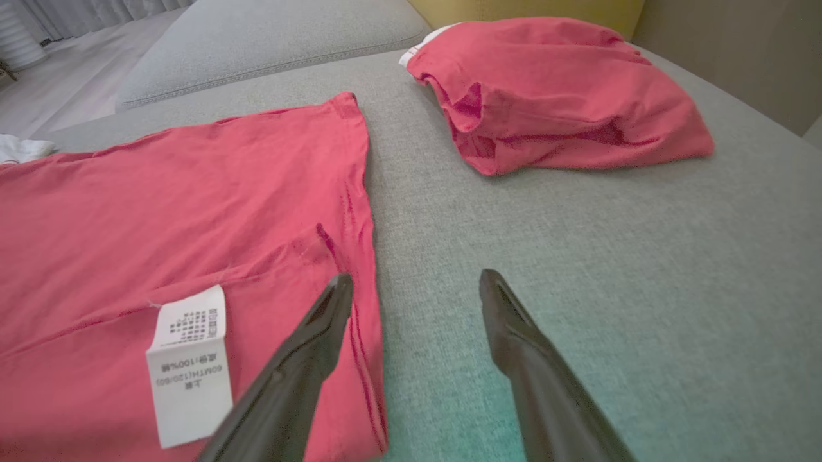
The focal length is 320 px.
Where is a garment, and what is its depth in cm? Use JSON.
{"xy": [557, 101], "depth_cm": 17.2}
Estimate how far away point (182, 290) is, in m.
0.14
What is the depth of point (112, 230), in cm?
18.1
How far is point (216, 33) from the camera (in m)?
0.52
